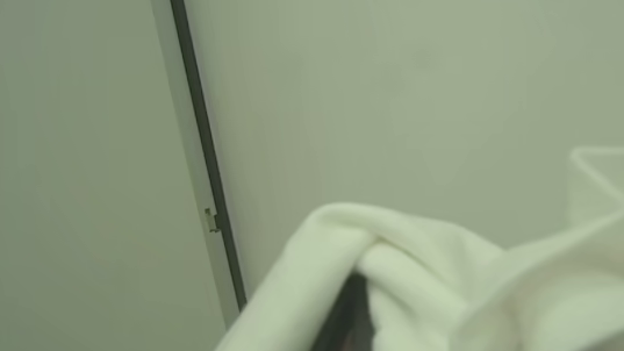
The image puts the spot at [616, 72] at a depth of 459 mm.
In the real scene, the spot at [616, 72] and the spot at [83, 224] are separated by 592 mm, point to point.
A string stretched from the spot at [19, 234] to the spot at [173, 0] would measure 317 mm.
Relative to the camera, the spot at [173, 0] sits at a depth of 734 mm.
The camera sees the spot at [83, 224] at a depth of 721 mm.
From where the picture was taken, the spot at [78, 263] is about 724 mm away.
Straight-line distance, the spot at [78, 263] to the spot at [184, 71]: 259 mm.
Seen from the camera, the spot at [77, 298] lies at a depth of 725 mm.
